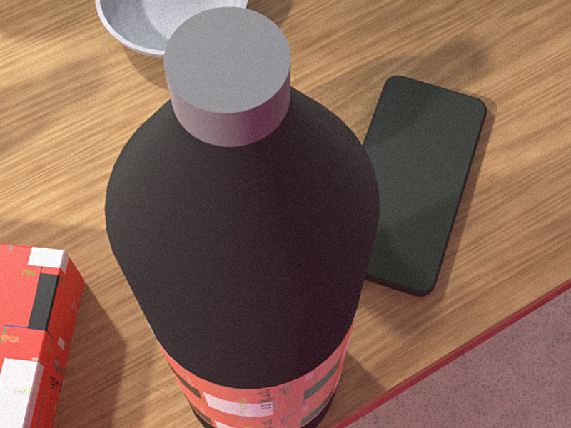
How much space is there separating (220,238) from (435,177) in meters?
0.315

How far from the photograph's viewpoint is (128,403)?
1.562 ft

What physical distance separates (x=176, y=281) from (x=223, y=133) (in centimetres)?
6.1

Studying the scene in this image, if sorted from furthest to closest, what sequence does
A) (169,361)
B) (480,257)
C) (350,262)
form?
(480,257)
(169,361)
(350,262)

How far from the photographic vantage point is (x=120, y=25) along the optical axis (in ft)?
1.867

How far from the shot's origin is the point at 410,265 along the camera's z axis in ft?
1.645

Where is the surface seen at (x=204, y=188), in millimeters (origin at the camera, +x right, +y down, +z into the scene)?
(-21, -7, 222)

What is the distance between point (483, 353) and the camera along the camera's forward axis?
4.184ft

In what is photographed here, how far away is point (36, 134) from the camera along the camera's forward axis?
547 millimetres

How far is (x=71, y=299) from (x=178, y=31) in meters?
0.308

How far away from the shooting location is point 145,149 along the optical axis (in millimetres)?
241

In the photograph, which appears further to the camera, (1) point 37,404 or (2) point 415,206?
(2) point 415,206

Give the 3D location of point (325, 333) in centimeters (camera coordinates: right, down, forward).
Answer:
(1.4, 4.1, 29.0)

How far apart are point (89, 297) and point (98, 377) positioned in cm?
4.9

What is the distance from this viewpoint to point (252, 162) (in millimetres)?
216

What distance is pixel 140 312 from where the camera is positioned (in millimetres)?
498

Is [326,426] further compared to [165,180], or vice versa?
[326,426]

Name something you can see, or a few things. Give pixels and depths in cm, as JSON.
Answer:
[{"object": "bottle", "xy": [244, 227], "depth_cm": 22.9}]
